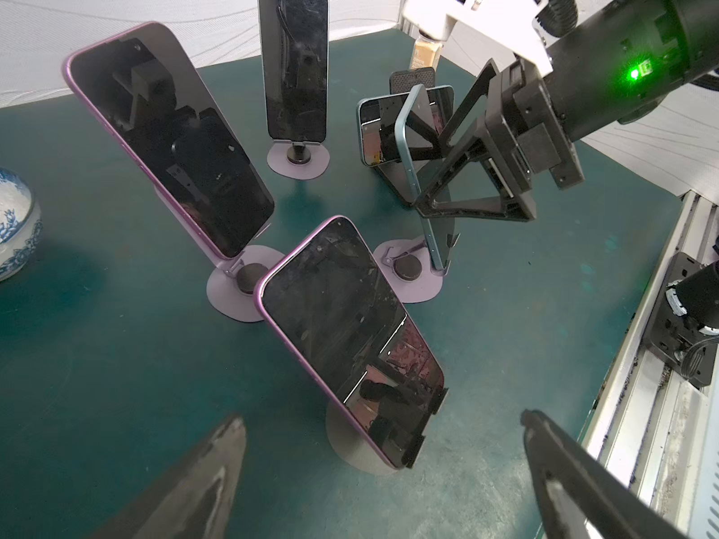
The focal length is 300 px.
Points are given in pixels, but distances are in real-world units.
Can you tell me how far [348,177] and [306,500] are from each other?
1.122 ft

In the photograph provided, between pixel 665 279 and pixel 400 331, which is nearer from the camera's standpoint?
pixel 400 331

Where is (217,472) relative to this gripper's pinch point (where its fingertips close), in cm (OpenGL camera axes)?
(-4.4, -0.2, 1.2)

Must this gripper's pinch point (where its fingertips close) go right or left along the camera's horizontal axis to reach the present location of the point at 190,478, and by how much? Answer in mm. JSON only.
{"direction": "left", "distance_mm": 45}

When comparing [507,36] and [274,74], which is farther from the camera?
[274,74]

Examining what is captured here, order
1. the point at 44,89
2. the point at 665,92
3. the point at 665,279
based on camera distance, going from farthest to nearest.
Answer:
the point at 44,89
the point at 665,279
the point at 665,92

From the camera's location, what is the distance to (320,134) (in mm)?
374

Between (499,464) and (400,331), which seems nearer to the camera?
(400,331)

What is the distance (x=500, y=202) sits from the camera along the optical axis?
18.4cm

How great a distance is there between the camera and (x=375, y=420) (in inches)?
7.20

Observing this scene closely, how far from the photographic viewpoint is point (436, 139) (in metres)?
0.261

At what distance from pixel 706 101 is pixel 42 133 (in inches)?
38.56

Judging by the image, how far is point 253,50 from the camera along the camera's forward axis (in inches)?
22.88

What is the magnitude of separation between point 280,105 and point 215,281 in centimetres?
19.9

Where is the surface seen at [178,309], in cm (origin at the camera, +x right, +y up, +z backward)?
(-16.9, -3.4, -30.0)

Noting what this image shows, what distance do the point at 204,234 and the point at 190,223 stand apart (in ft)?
0.042

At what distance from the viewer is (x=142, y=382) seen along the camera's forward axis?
265mm

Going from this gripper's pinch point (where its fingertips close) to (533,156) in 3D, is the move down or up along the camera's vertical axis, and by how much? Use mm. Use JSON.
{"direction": "up", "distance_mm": 109}

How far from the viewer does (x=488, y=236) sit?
1.296 feet

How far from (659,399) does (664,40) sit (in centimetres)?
33.6

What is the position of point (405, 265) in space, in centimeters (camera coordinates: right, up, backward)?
(5.4, 0.5, -34.5)

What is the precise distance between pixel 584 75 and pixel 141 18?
0.593 m

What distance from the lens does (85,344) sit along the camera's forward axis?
0.276 m

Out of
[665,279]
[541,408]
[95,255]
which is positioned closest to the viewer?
[541,408]

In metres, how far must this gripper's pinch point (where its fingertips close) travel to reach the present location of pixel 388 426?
0.103

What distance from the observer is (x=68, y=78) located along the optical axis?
0.551 feet

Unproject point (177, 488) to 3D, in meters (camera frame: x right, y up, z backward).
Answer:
(-0.039, -0.044, -0.070)
